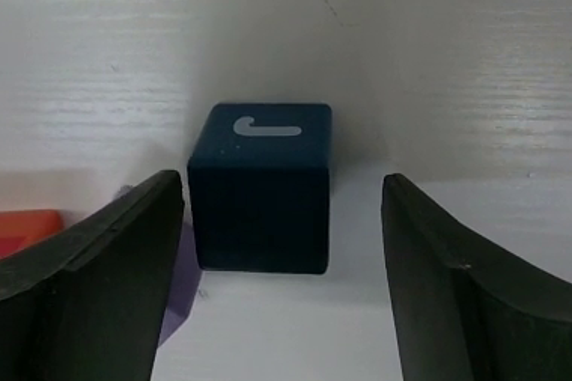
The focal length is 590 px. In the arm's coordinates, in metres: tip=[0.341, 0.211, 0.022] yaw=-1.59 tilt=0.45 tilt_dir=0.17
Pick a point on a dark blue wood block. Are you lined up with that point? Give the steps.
Dark blue wood block: at (261, 158)
Spot straight below the gripper: (279, 186)
Error right in the image: about 0.000 m
Error up in the image: about 0.020 m
Image right, in the arm's axes = (cos(yaw), sin(yaw)) = (cos(-1.59), sin(-1.59)) = (-0.019, -1.000)
Image up, in the arm's axes = (-sin(yaw), cos(yaw)) = (1.000, -0.019)
Move = error right * image right + error up * image up = 0.000 * (-0.019, -1.000) + 0.020 * (1.000, -0.019) = (0.020, 0.000) m
New position = tip + move = (0.341, 0.211) + (0.020, 0.000) = (0.361, 0.211) m
Distance to move = sqrt(0.020^2 + 0.000^2) = 0.02000 m
Lined up (within 0.02 m)? 0.02000 >= 0.02, so no
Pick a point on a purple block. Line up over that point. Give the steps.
Purple block: at (179, 303)
Spot straight below the gripper: (279, 186)
Error right in the image: about -0.024 m
Error up in the image: about -0.029 m
Image right, in the arm's axes = (cos(yaw), sin(yaw)) = (cos(-1.59), sin(-1.59)) = (-0.019, -1.000)
Image up, in the arm's axes = (-sin(yaw), cos(yaw)) = (1.000, -0.019)
Move = error right * image right + error up * image up = -0.024 * (-0.019, -1.000) + (-0.029) * (1.000, -0.019) = (-0.029, 0.025) m
New position = tip + move = (0.341, 0.211) + (-0.029, 0.025) = (0.312, 0.236) m
Distance to move = sqrt((-0.029)^2 + 0.025^2) = 0.038 m
Already lined up (within 0.02 m)? 0.038 >= 0.02, so no
